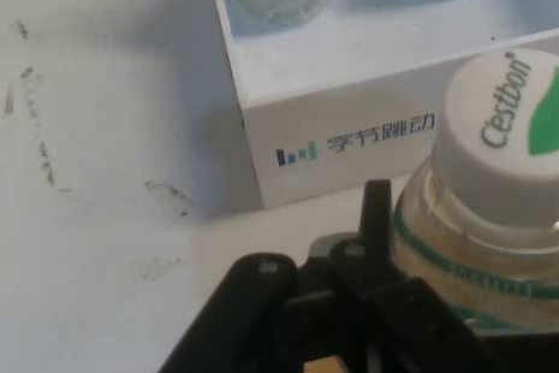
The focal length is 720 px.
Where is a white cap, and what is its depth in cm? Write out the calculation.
Pixel: (527, 126)
Edge pixels: (502, 223), (545, 53)
Size in pixels = √((545 − 502)² + (223 − 53)²) = 175 px
Real size ≈ 3.7 cm
Depth = focal length × real size ÷ size in pixels = 720 × 3.7 ÷ 175 = 15.2 cm
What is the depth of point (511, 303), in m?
0.151
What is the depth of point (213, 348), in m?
0.108
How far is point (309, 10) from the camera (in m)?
0.407
